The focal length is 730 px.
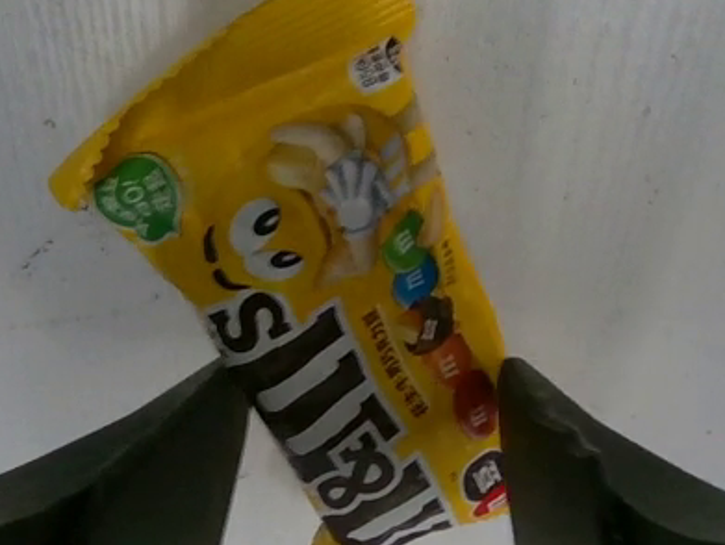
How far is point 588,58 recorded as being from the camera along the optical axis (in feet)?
0.414

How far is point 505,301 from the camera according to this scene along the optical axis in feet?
0.524

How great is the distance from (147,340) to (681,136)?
120mm

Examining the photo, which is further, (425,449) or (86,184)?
(425,449)

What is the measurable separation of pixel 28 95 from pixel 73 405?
79mm

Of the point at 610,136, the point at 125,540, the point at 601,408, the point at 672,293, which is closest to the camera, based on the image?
the point at 125,540

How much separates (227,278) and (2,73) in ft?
0.174

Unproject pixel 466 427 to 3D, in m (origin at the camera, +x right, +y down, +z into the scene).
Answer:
(0.021, 0.032, 0.148)

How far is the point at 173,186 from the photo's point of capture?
0.115 meters

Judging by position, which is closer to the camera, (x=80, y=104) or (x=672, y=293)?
(x=80, y=104)

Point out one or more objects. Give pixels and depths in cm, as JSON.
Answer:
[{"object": "candy pack", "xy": [299, 262], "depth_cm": 12.1}]

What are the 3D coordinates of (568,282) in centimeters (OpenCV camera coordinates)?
(4.5, 0.2, 15.7)

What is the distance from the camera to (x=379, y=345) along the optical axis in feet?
0.441

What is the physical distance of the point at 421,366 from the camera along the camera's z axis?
14.1cm

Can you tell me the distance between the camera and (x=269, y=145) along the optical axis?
114 mm

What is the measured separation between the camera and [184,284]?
0.396ft

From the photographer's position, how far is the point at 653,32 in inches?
4.86
